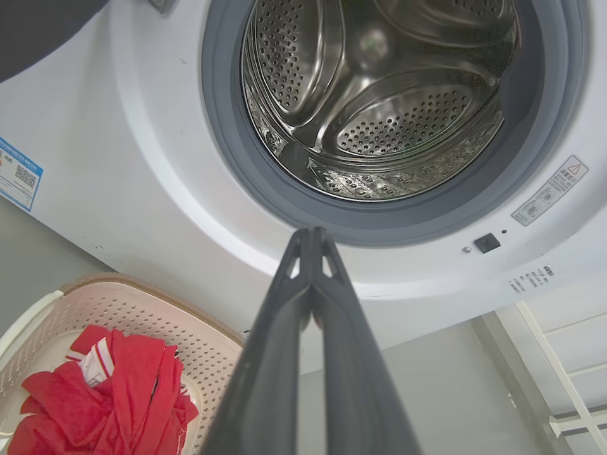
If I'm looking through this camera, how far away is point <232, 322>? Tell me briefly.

Point <232, 322> sits 534 millimetres from the camera.

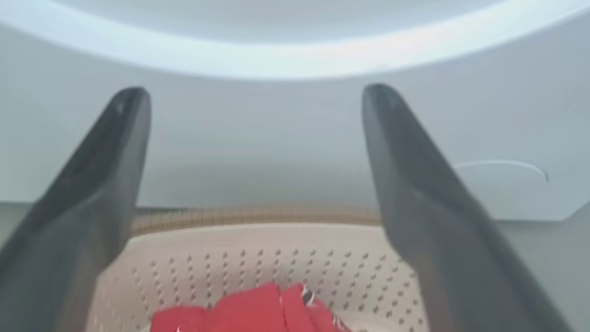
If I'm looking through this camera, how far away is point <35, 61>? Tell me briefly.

Point <35, 61> sits 313 millimetres from the camera.

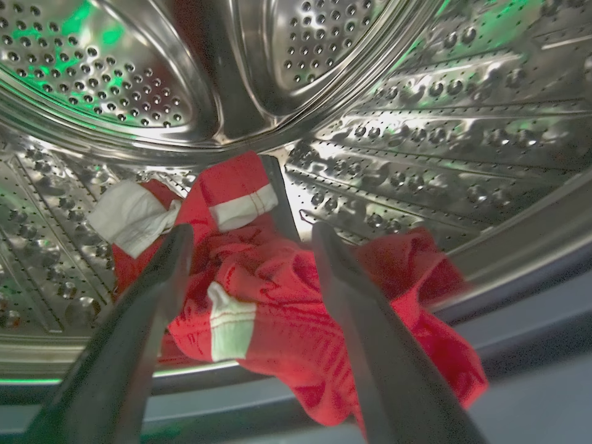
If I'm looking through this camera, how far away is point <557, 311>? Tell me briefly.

Point <557, 311> sits 123 millimetres from the camera.

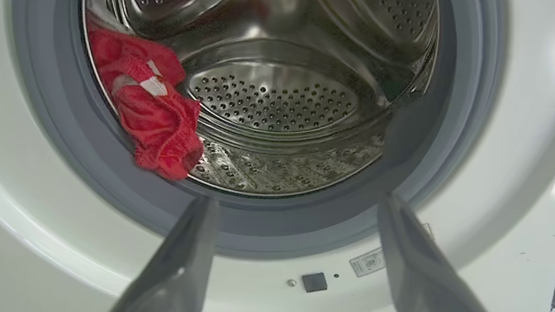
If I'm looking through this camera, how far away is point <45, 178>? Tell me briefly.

Point <45, 178> sits 361 millimetres from the camera.

